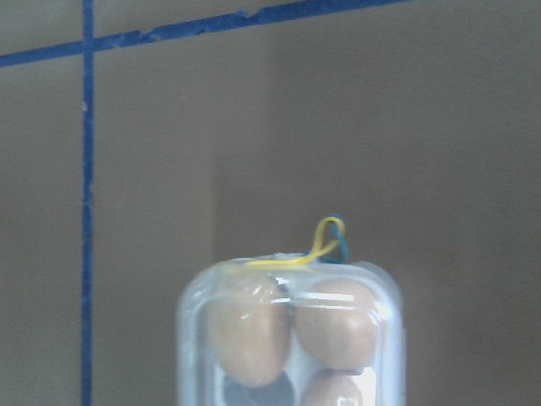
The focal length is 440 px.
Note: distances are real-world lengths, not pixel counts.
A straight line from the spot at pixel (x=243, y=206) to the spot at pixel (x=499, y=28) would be 171 millimetres long.
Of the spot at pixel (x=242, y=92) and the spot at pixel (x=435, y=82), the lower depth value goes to the spot at pixel (x=435, y=82).
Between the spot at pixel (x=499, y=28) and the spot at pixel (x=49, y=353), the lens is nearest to the spot at pixel (x=499, y=28).
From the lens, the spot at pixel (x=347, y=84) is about 254 millimetres away.
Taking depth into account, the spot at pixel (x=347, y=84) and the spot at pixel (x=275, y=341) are 149 millimetres apart.
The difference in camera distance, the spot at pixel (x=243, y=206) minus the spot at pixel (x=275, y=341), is 46 millimetres.
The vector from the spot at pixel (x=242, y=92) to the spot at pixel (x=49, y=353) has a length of 253 millimetres.
